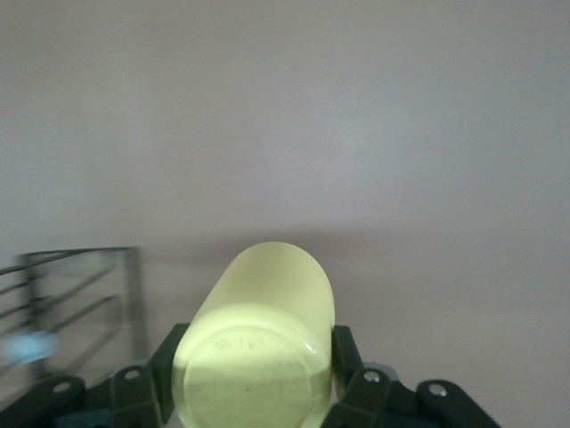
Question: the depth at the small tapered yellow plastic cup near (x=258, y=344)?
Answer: 11.9 centimeters

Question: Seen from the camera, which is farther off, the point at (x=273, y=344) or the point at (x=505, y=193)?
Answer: The point at (x=505, y=193)

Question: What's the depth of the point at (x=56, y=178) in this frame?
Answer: 38.4 centimeters

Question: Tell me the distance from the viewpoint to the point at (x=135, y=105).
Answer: 37.1 centimeters

